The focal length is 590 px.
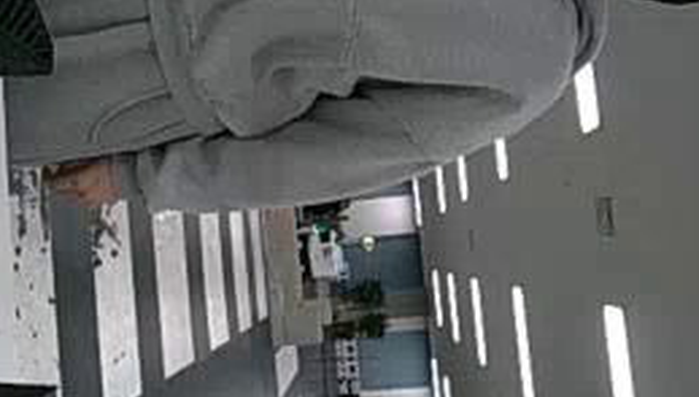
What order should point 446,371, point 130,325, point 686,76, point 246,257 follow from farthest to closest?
point 446,371, point 246,257, point 686,76, point 130,325

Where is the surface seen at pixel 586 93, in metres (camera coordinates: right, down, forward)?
(1.541, -0.688, 4.141)

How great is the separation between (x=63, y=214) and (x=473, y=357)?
770.9 cm

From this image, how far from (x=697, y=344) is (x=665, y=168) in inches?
35.03

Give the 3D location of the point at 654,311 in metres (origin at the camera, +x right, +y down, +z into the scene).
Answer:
(1.674, 0.638, 3.471)

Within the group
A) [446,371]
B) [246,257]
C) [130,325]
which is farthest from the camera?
[446,371]

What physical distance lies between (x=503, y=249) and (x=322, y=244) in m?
3.113

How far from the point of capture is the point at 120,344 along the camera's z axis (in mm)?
2435

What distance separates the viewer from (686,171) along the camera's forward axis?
305.4cm

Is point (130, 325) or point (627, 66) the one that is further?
point (627, 66)

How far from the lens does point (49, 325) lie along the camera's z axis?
6.198 ft

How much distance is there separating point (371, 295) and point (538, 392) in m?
7.511

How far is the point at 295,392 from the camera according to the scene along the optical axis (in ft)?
24.212

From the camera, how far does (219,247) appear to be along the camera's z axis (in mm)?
4394

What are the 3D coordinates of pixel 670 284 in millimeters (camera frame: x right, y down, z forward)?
(1657, 459, 3279)

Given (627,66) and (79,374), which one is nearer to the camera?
(79,374)

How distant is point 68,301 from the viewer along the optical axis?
6.677ft

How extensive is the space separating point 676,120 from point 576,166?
4.294 feet

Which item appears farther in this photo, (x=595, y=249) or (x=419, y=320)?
(x=419, y=320)

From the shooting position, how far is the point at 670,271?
10.724 ft

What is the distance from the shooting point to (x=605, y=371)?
165.44 inches

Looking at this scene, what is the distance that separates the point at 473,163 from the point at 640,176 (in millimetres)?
4332

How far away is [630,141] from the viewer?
11.839 feet
